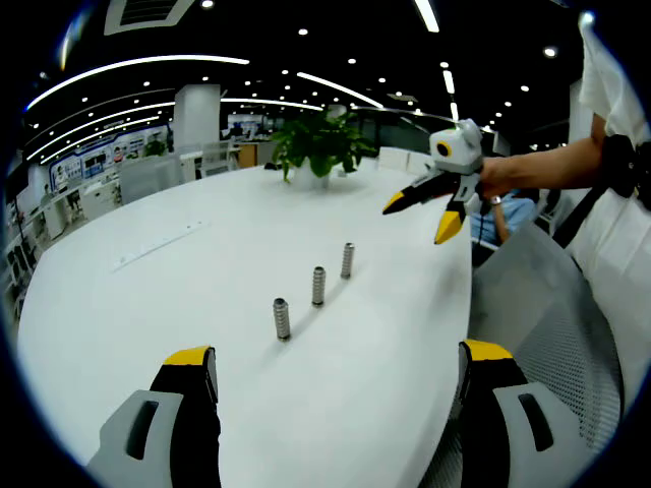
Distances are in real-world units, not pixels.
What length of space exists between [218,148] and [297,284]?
9.868 ft

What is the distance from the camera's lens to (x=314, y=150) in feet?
2.156

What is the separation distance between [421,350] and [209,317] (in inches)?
10.78

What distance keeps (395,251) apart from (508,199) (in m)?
1.034

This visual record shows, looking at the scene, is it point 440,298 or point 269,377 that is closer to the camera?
point 269,377

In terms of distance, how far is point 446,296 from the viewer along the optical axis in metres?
0.312

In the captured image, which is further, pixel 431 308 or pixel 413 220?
pixel 413 220

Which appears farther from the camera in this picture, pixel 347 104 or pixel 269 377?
pixel 347 104

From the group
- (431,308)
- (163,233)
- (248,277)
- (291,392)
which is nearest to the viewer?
(291,392)

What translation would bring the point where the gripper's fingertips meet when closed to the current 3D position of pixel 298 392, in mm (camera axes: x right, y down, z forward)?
(-38, 83, 59)

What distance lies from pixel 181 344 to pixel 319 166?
634 millimetres

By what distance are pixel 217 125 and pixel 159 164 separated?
453.0 centimetres

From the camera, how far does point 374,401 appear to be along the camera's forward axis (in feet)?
0.560

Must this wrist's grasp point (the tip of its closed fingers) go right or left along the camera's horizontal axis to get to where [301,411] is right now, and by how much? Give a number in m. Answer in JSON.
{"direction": "left", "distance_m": 0.033}

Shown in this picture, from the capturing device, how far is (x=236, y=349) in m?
0.209

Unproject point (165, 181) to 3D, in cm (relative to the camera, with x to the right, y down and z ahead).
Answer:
(-109.7, -43.6, 104.2)

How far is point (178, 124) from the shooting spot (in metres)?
3.547

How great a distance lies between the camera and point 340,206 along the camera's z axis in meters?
0.628

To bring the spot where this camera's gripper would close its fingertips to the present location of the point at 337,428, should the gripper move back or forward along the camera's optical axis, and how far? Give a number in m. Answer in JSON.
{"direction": "forward", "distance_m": 0.029}

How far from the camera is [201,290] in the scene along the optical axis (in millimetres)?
282

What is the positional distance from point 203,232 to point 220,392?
38.8cm

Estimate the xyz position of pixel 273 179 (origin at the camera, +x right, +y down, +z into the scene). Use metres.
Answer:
(-0.266, -0.304, 0.894)

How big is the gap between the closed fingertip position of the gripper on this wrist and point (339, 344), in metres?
0.128

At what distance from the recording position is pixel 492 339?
9.09 inches

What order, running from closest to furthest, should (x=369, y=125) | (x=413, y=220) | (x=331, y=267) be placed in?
1. (x=331, y=267)
2. (x=413, y=220)
3. (x=369, y=125)

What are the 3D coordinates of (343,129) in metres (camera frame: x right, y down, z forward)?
(0.033, -0.400, 0.649)

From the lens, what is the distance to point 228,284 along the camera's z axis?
30.2 centimetres
